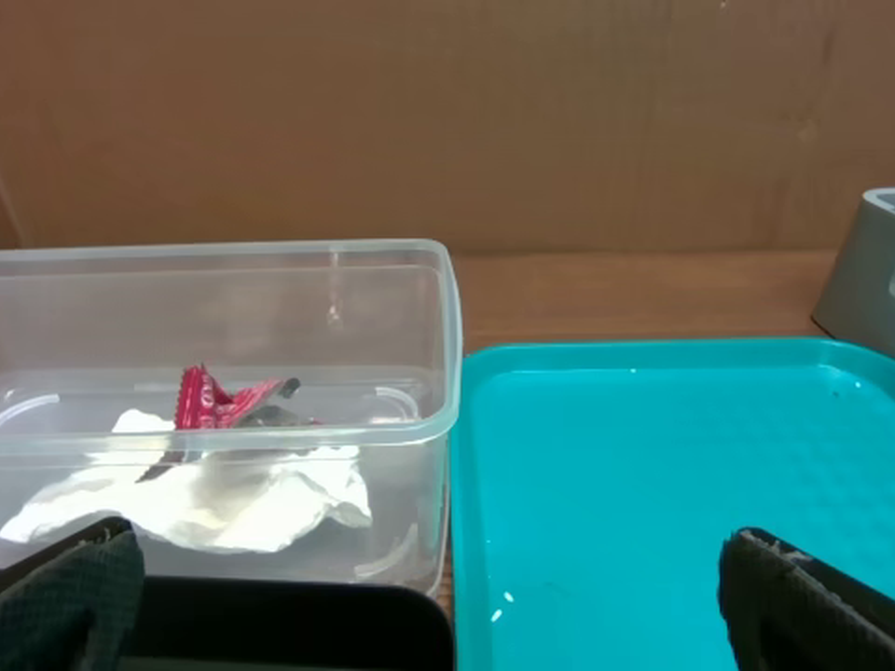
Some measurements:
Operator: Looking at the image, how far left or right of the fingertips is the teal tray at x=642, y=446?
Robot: right 0.12 m
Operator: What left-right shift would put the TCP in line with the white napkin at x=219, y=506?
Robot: left 0.10 m
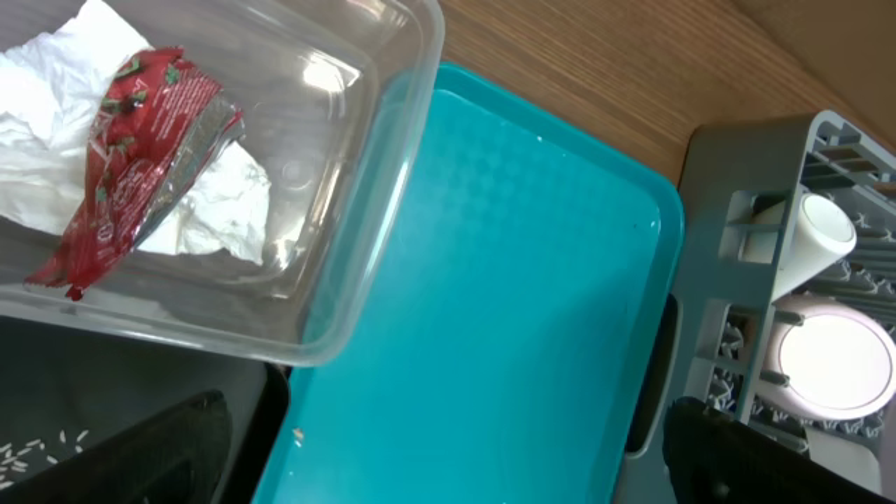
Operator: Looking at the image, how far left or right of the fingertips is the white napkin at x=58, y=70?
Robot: left 0.19 m
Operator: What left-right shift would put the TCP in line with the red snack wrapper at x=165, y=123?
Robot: left 0.13 m
